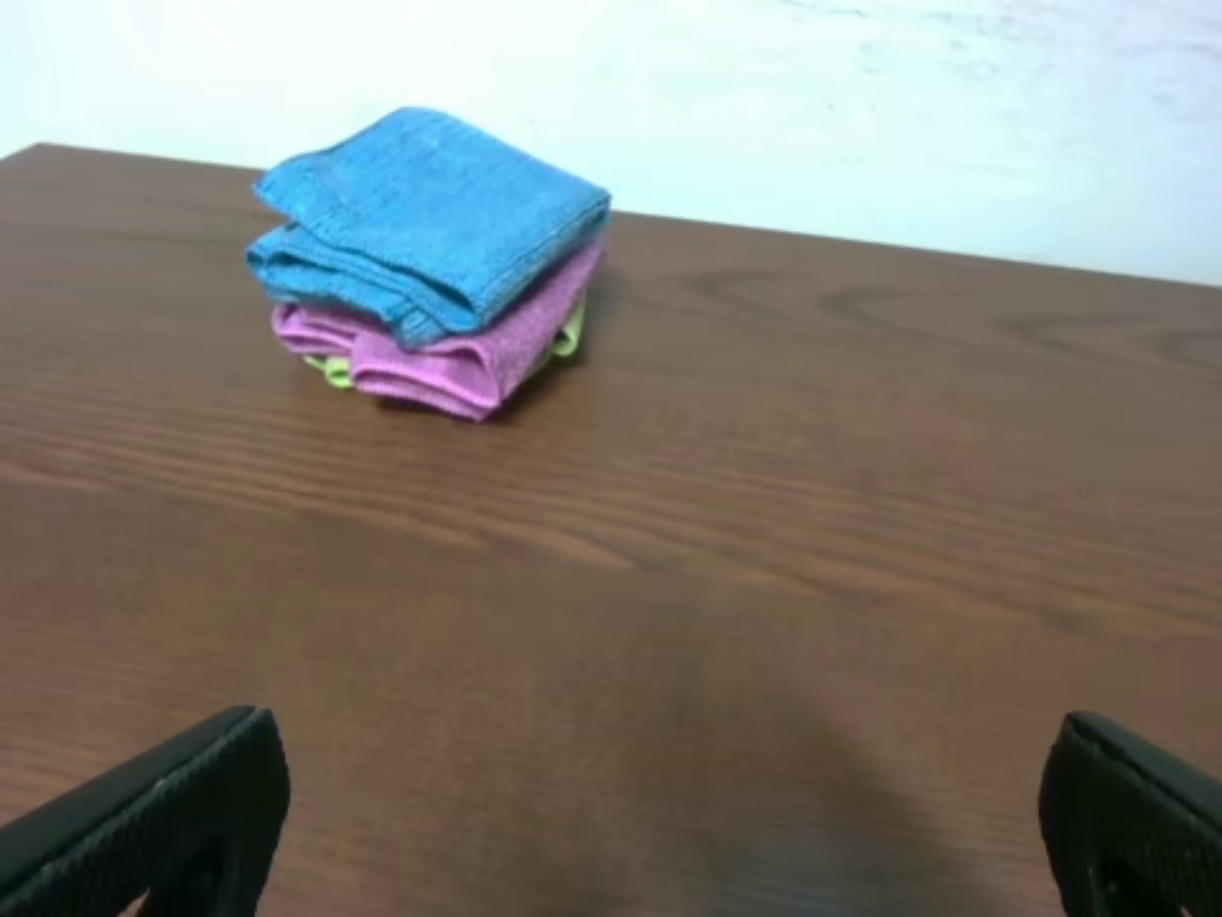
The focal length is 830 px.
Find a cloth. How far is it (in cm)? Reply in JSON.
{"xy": [434, 217], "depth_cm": 37.6}
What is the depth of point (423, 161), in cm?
41.0
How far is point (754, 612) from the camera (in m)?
0.315
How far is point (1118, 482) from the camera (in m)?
0.396
